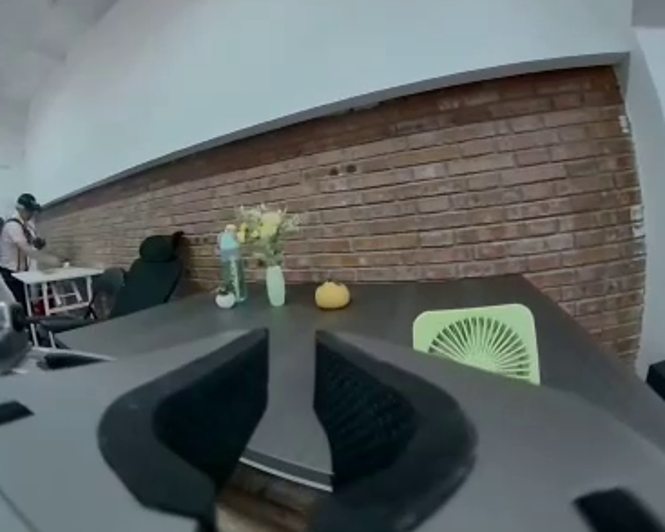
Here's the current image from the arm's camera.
Compute the depth of the surface at [73, 259] in camera coordinates. I need it in m. Round it.
=> 2.0m
Find the distance between the surface at [424, 209] and the camera. I need it in m. Round it.
=> 0.9m
Is the camera closer to the surface at [314, 275] than to the surface at [60, 301]? True or false?
=> true
What's the range from the camera to the surface at [419, 93]? I need it in m. Round it.
=> 0.8m
Is the surface at [95, 272] less than 1m from the camera? True or false?
=> false
From where this photo was taken, how far away is the surface at [57, 80]? I need it in m. Round it.
=> 1.7m
